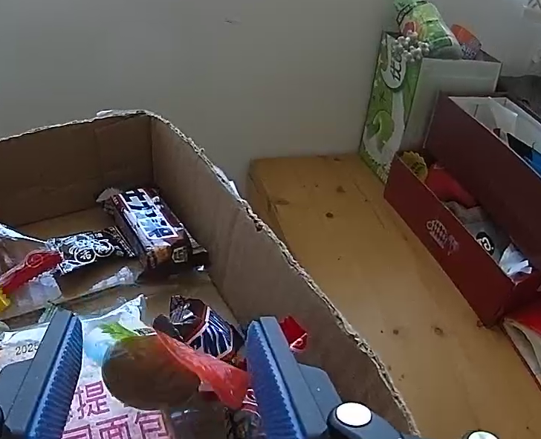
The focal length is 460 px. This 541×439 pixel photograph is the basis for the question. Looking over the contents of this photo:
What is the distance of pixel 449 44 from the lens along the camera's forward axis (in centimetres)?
63.6

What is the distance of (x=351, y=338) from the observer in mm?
157

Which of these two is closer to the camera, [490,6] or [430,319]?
[430,319]

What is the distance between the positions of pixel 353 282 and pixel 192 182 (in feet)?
1.370

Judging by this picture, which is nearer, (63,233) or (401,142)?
(63,233)

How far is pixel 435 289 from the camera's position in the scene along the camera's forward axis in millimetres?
626

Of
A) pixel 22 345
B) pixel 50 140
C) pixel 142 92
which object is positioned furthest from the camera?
pixel 142 92

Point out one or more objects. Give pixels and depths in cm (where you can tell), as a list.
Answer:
- dark red box (497, 211): 60.6 cm
- round brown cake (157, 372)
- cardboard box (231, 203): 21.3 cm
- green bag (394, 99): 73.1 cm

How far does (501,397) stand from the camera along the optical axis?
0.494 metres

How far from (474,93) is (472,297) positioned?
13.42 inches

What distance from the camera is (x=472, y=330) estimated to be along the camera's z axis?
57.2 centimetres

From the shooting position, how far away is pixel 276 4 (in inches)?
25.44

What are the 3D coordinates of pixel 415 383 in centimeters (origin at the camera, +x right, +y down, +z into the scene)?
(18.2, 19.2, 50.6)

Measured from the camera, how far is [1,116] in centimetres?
60.7

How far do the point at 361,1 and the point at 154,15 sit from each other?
0.334 m

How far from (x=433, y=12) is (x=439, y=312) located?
0.451 m

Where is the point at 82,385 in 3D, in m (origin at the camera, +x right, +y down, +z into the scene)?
(-0.063, 0.059, 0.142)

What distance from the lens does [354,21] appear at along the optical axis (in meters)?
0.699
